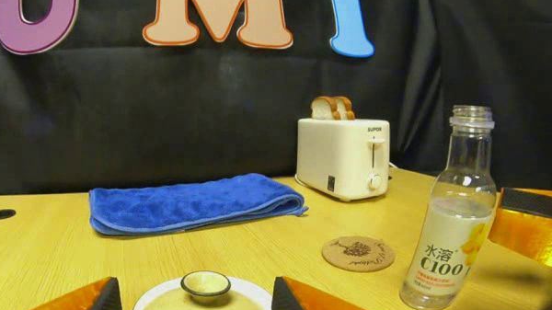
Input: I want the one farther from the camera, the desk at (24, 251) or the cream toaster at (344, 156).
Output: Looks like the cream toaster.
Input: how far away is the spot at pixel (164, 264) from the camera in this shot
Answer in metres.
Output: Estimated at 0.285 metres.
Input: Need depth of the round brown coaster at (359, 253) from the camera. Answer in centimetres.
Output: It's about 32.6 centimetres away.
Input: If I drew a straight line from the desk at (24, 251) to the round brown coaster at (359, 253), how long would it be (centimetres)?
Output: Around 41.2 centimetres.
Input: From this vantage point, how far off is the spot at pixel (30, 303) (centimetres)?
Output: Approximately 16.1 centimetres.
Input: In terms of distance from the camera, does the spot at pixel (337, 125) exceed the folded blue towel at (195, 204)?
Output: yes
